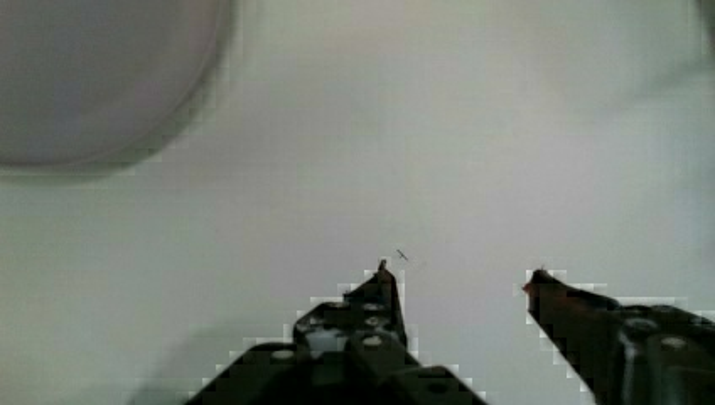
Operator: How far back from the lens is the surface at <233, 382>?
Robot: The surface at <233, 382> sits about 9 cm away.
Operator: I need to know: is the surface at <290, 351> over 5 cm from the camera? Write 1 for yes and 0 for no.
Robot: 1
Operator: Estimate the distance between the camera and the surface at <611, 289>.
Robot: 28 cm or so.
Operator: From the camera's point of view, is the surface at <582, 365> or the surface at <665, 356> farther away?
Robot: Looks like the surface at <582, 365>.
